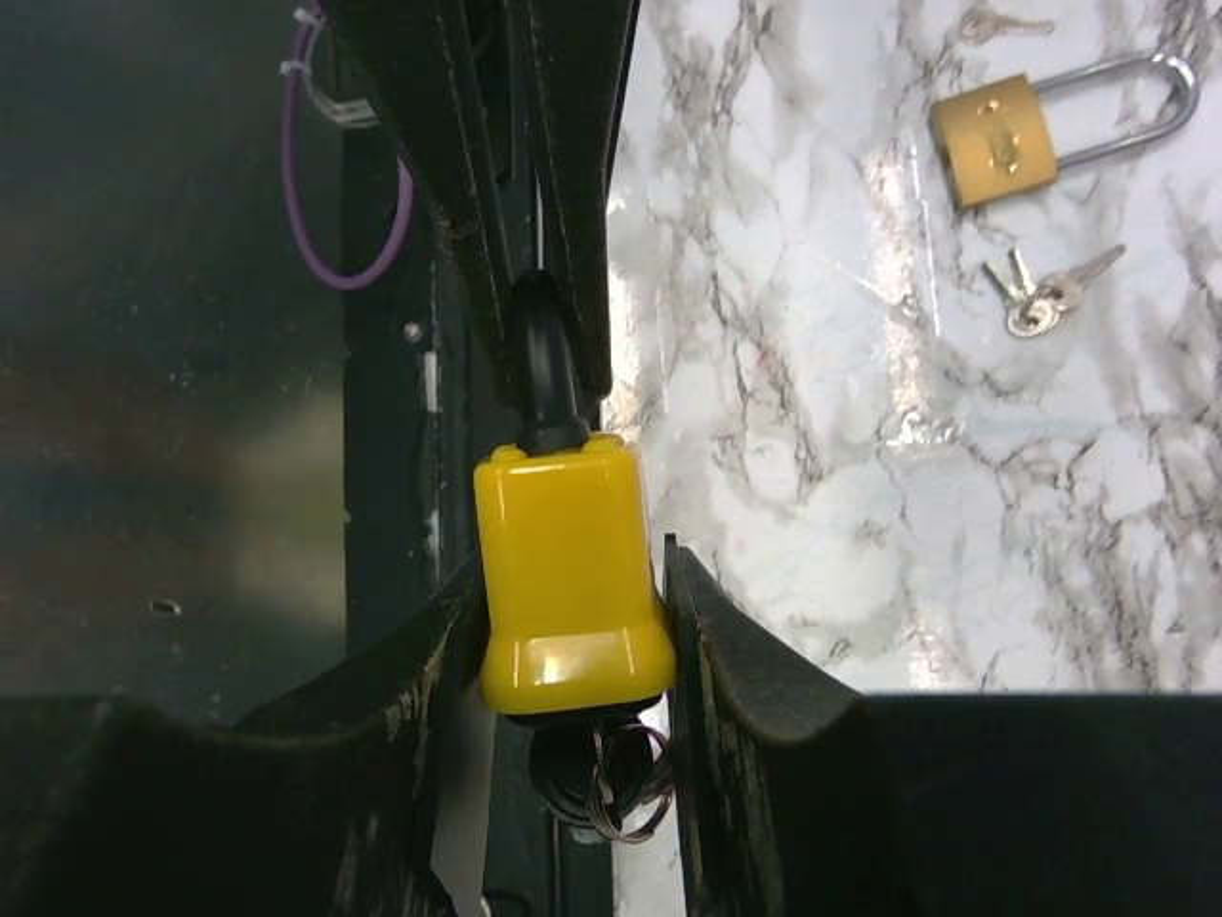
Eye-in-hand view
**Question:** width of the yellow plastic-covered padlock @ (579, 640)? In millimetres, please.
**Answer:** 23mm

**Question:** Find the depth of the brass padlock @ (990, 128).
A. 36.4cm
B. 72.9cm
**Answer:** A. 36.4cm

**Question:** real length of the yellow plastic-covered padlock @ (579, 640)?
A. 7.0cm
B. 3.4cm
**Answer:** B. 3.4cm

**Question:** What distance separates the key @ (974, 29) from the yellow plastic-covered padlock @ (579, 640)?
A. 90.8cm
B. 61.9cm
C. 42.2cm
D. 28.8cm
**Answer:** C. 42.2cm

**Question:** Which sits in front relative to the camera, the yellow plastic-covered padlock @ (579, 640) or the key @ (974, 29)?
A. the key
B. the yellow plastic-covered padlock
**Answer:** B. the yellow plastic-covered padlock

